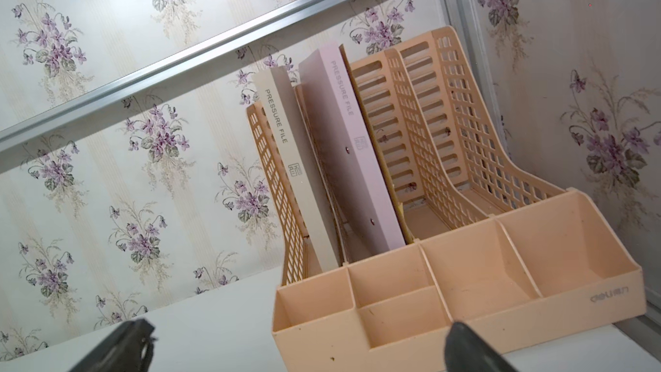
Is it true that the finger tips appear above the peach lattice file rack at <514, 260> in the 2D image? No.
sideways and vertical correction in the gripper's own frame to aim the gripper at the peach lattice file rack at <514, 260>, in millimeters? 218 mm right, 139 mm down.
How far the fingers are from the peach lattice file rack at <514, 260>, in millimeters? 314 mm.
